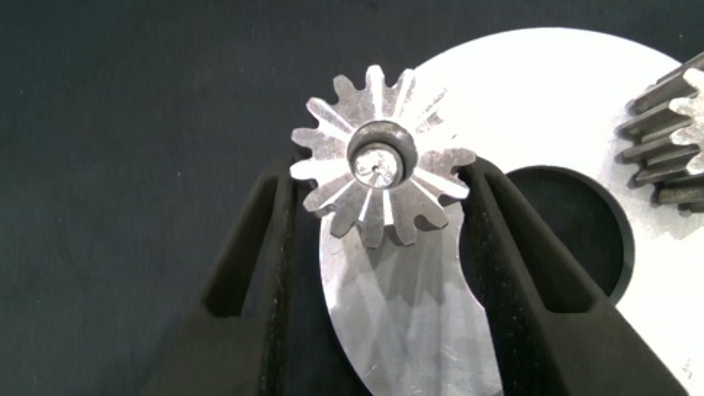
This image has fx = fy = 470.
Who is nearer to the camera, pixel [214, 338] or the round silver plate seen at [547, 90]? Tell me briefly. Looks like pixel [214, 338].
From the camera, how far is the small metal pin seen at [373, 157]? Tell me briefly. Looks like 10.9 centimetres.
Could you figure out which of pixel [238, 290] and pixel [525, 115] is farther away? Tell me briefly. Pixel [525, 115] lies farther out.
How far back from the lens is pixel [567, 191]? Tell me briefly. Close to 15.3 centimetres.
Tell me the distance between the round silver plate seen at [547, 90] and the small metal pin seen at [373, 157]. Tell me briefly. Just about 7.3 centimetres.
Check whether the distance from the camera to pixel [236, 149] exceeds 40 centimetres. Nope.
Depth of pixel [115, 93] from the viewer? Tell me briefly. It's about 17.3 centimetres away.
